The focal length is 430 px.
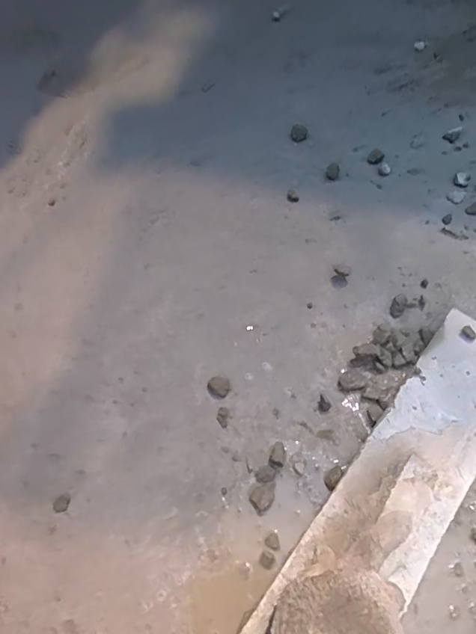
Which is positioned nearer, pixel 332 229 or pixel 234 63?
pixel 332 229

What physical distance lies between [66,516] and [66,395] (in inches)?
5.77

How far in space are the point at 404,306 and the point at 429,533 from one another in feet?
0.931

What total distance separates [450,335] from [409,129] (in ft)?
1.459

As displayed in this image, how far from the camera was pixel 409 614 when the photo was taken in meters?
0.438

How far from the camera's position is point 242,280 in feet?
2.160

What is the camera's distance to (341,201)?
2.393ft

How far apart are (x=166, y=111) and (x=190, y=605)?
81.7cm

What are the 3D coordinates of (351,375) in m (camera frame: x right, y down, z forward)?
(0.146, 0.076, 0.560)

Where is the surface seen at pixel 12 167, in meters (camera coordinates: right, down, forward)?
(-0.418, -0.277, 0.805)

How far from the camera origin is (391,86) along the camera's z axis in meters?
0.876

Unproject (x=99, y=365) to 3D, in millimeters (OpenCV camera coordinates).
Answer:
(-192, 68, 606)

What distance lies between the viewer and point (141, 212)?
29.04 inches

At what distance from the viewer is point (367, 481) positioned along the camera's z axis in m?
0.485

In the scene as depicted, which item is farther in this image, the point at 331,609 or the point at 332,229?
the point at 332,229

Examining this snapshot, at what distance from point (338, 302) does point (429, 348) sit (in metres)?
0.139

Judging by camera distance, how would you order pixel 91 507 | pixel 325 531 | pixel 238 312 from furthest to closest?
pixel 238 312, pixel 91 507, pixel 325 531

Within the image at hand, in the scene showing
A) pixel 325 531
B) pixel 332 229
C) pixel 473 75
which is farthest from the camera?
pixel 473 75

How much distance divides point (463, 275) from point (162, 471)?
19.77 inches

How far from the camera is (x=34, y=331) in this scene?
25.31 inches

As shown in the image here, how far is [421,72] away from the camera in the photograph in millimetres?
888

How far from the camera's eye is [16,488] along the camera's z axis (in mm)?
523

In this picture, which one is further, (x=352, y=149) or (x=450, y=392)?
(x=352, y=149)
